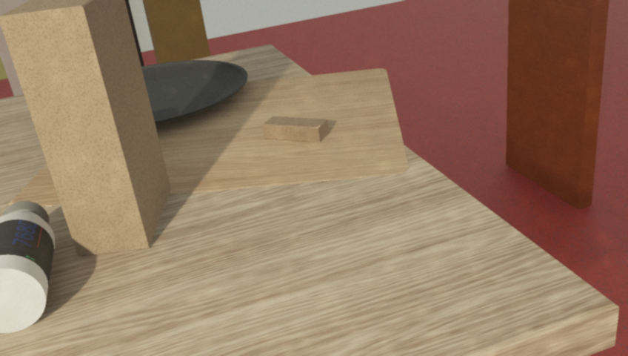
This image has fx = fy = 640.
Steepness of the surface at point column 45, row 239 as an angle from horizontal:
70 deg
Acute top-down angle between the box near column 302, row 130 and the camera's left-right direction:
24 deg
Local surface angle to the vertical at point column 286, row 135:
0 deg
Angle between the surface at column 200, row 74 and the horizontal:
13 deg
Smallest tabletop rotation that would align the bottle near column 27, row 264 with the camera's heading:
13 deg
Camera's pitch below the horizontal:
26 deg
